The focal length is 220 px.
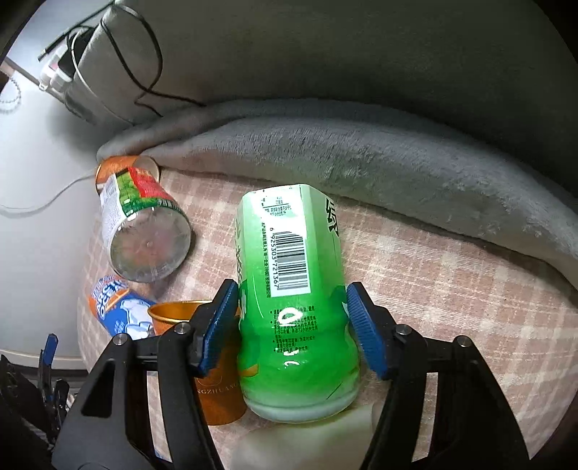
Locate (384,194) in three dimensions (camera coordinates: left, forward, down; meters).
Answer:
(-0.055, 0.122, -0.020)

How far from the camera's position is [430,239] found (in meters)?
0.125

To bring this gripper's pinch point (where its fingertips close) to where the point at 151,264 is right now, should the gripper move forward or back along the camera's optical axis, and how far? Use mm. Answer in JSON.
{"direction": "forward", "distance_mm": 27}

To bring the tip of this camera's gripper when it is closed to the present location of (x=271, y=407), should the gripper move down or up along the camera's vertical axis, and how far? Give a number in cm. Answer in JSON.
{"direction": "down", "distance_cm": 4.1}

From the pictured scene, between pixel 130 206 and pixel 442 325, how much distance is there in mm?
229

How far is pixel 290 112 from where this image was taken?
130mm

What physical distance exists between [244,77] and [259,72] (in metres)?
0.014

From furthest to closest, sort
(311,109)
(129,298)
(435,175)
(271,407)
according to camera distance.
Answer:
(129,298) → (311,109) → (435,175) → (271,407)

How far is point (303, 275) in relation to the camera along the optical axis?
9.5cm

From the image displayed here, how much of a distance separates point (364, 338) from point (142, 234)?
0.156 meters

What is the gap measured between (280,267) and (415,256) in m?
0.090

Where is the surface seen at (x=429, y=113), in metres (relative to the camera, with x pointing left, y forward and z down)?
(-0.079, 0.097, -0.066)

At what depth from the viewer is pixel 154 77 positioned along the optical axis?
0.134 m

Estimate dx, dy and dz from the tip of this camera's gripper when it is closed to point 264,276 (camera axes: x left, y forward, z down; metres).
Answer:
(0.013, -0.033, -0.015)

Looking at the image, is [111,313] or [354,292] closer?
[354,292]

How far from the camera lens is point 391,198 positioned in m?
0.122

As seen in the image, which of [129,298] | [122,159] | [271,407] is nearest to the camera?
[271,407]

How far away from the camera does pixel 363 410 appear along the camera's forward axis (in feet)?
0.354

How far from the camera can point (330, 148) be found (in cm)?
12.0

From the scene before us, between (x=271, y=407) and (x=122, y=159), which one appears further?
(x=122, y=159)

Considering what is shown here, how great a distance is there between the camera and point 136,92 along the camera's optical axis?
0.163 m

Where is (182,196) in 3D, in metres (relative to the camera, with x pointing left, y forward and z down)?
(0.113, 0.215, -0.034)

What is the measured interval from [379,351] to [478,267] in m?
0.105

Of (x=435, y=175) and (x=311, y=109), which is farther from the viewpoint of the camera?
(x=311, y=109)

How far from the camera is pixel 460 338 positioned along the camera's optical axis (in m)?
0.060

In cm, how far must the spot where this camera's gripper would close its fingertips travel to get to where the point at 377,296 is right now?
5.5

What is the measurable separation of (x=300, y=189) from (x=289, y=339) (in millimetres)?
68
